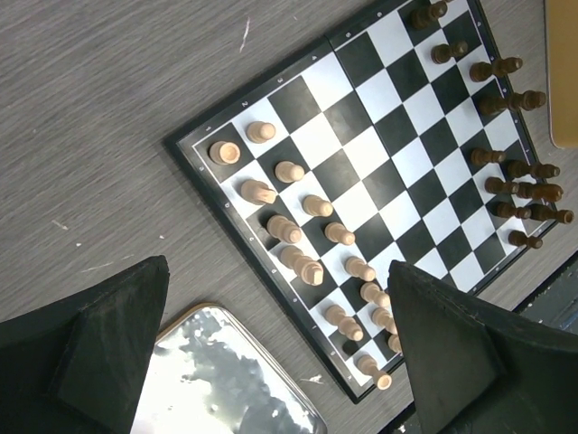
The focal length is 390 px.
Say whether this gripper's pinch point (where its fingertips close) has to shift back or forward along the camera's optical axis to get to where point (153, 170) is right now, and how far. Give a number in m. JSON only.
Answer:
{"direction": "forward", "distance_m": 0.128}

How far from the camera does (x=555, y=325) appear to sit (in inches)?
17.82

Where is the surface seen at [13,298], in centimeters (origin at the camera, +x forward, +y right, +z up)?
(26.0, -18.7, -5.6)

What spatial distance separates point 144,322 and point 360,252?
23.0cm

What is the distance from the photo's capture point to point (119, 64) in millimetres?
260

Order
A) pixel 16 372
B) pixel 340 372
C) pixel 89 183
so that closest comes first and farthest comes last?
pixel 16 372, pixel 89 183, pixel 340 372

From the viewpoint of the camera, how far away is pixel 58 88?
0.819 ft

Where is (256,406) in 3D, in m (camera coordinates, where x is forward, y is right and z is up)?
(0.333, -0.028, -0.162)

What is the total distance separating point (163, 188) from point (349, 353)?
0.209 m

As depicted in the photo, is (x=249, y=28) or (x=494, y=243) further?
(x=494, y=243)

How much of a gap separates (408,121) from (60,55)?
0.259 meters

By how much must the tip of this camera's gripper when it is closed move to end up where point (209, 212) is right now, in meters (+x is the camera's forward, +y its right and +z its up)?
(0.147, -0.055, 0.022)

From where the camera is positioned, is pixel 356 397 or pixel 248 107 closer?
pixel 248 107

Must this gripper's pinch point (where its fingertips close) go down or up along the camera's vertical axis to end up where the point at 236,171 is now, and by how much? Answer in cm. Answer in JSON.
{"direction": "up", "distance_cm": 5.2}

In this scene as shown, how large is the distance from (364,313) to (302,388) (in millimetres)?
89

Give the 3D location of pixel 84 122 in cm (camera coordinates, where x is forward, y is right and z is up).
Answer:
(25.8, -13.7, 6.3)

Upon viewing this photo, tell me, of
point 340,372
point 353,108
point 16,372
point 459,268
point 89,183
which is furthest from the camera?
point 459,268

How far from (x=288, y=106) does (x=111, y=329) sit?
223 millimetres

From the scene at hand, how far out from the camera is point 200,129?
0.883ft

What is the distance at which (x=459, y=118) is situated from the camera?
13.41 inches

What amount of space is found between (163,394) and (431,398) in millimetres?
255

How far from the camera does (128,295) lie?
11.1 cm

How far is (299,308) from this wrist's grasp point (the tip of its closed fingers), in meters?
0.177

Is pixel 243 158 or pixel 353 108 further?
pixel 353 108

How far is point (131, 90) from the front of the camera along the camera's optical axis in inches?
10.42

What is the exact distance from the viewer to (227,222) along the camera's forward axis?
0.289 m

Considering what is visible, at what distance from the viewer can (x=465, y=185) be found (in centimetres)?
35.5
